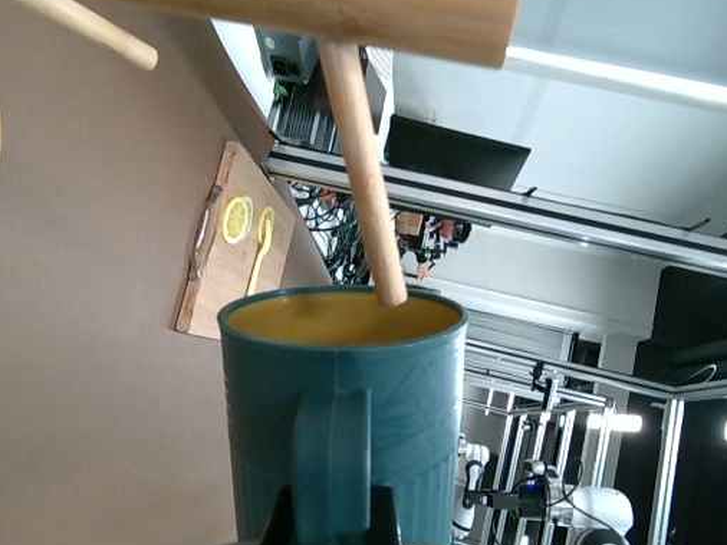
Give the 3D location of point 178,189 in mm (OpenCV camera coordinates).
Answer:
(-194, -87, 592)

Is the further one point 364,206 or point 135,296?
point 135,296

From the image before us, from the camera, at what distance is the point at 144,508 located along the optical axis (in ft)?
2.191

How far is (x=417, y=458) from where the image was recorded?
0.159 meters

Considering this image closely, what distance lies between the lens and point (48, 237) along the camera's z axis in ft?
1.353

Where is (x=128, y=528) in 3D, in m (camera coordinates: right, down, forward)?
(-0.275, 0.300, 0.635)

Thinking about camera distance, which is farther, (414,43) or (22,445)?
(22,445)

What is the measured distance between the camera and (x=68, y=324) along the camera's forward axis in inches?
17.88

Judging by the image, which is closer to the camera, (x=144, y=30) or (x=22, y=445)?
(x=22, y=445)

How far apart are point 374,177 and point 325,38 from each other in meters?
0.036

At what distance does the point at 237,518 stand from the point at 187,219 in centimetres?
49.4

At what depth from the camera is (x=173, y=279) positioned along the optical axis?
622 mm

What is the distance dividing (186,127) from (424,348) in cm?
50.1

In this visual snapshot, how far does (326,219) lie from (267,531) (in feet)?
3.642

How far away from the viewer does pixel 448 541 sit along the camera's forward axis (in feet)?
0.573

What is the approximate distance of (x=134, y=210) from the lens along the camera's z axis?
1.697 feet

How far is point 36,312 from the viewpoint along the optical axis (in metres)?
0.415

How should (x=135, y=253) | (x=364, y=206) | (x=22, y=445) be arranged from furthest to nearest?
(x=135, y=253) > (x=22, y=445) > (x=364, y=206)

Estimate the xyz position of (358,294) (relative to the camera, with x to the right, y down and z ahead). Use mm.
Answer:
(-2, 8, 212)

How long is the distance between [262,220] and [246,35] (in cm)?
24.8

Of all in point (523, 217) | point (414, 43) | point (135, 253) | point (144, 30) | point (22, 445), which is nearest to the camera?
point (414, 43)

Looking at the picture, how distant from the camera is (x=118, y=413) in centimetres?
56.4

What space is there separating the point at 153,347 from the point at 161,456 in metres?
0.171
